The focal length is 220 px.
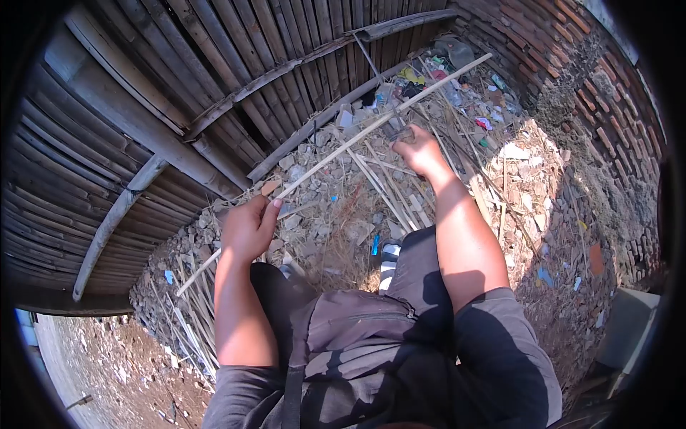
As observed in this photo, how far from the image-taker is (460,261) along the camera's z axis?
300 millimetres

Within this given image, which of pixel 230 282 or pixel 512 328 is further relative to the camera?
pixel 230 282

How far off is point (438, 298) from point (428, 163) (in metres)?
0.245

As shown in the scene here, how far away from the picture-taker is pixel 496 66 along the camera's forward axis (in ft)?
2.664

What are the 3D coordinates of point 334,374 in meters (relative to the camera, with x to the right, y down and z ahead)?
(-0.008, 0.255, 0.274)

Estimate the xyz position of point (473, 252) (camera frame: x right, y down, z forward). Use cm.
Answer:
(20.4, 6.3, 28.8)

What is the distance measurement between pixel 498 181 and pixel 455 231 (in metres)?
0.703

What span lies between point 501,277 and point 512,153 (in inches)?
33.20

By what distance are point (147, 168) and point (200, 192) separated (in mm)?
267

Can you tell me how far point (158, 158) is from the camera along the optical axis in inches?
16.92

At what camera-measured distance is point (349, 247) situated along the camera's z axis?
75.1 cm

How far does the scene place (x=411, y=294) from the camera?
38.4cm

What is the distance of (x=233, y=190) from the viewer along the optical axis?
2.402ft

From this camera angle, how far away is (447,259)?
1.049ft

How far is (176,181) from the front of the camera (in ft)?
1.875

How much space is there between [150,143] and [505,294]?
806mm

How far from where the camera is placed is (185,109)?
1.372 feet

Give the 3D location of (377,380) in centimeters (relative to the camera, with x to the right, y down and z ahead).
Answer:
(5.1, 22.5, 22.7)

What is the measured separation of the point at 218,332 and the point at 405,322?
0.317 metres

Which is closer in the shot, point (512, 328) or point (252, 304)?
point (512, 328)
